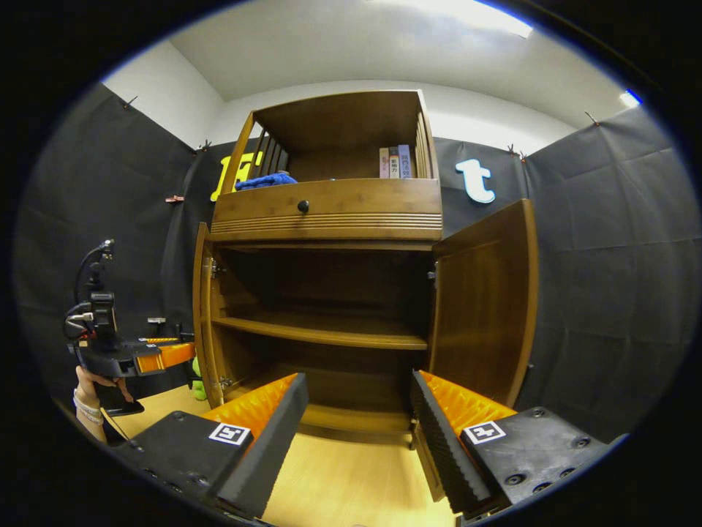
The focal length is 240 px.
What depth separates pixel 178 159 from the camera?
3.121 ft

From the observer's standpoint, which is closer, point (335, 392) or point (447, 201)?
point (335, 392)

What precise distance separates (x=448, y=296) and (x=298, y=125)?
870 mm

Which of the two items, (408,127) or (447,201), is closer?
(408,127)

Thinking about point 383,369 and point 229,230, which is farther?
point 383,369

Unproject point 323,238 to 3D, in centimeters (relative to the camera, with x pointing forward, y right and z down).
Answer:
(46.7, -5.5, -5.6)

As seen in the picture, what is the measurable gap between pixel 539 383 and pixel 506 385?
1012 millimetres

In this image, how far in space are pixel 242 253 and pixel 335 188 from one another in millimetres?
379

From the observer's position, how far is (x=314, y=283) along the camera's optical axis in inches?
32.69

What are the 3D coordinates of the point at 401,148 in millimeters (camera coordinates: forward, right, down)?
(712, 170, -454)

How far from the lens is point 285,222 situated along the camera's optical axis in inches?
19.27

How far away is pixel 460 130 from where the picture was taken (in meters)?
1.141

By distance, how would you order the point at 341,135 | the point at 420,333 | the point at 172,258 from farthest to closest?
the point at 172,258, the point at 341,135, the point at 420,333

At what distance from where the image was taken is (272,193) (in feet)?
1.678

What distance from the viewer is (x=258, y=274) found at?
75.3 centimetres

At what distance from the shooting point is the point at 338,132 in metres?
0.810

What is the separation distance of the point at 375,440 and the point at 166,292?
1.116 m

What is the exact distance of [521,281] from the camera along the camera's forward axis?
0.498 feet

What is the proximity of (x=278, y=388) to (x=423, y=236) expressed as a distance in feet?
1.256

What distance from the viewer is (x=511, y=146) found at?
1.025m

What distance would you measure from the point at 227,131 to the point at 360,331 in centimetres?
192.0

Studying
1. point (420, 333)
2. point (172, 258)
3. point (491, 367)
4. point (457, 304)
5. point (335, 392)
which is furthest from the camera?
point (172, 258)

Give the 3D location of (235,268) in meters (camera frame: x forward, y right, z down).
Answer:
(0.631, -0.341, 0.014)
